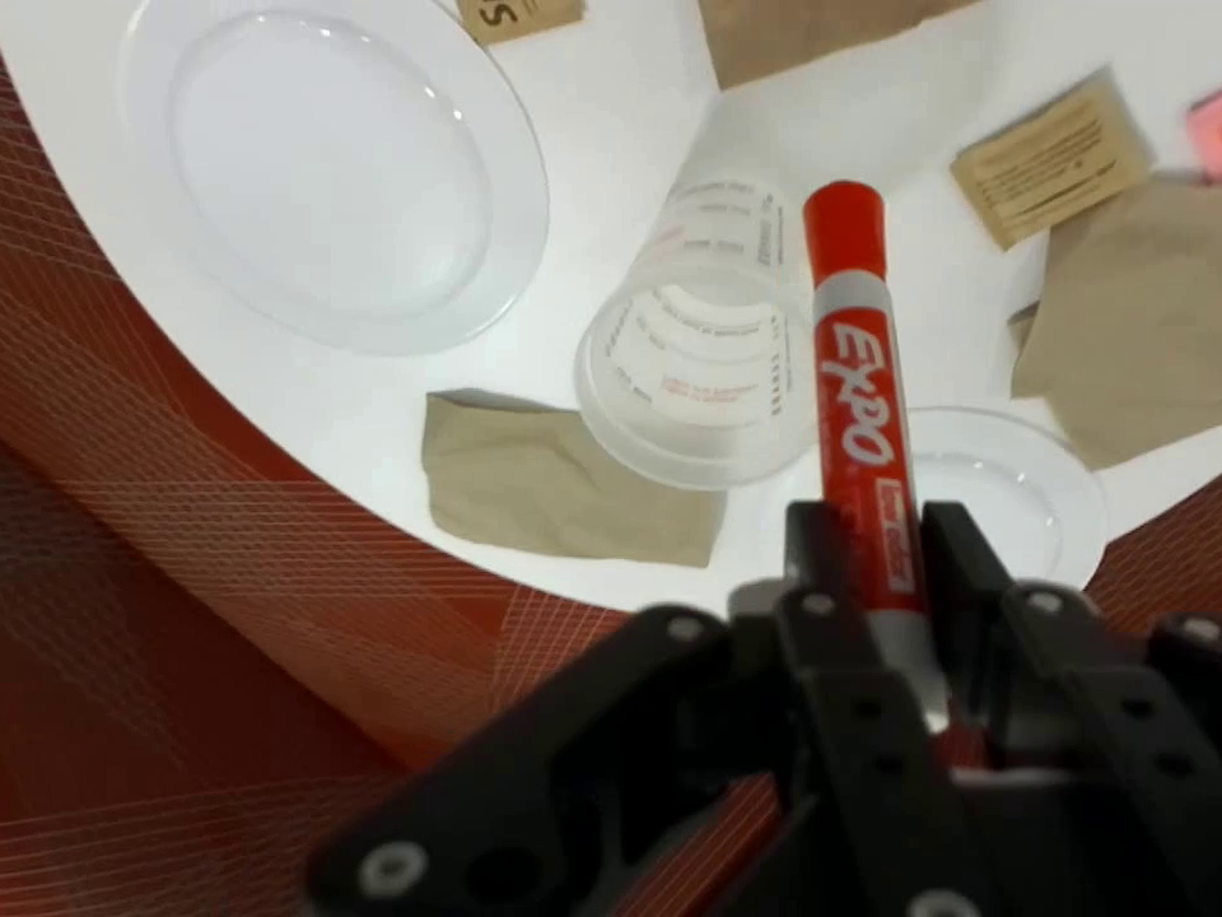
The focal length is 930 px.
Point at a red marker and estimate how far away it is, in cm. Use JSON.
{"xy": [864, 460], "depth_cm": 16.8}
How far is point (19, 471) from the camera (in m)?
0.965
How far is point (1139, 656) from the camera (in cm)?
11.9
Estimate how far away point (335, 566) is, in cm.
102.2
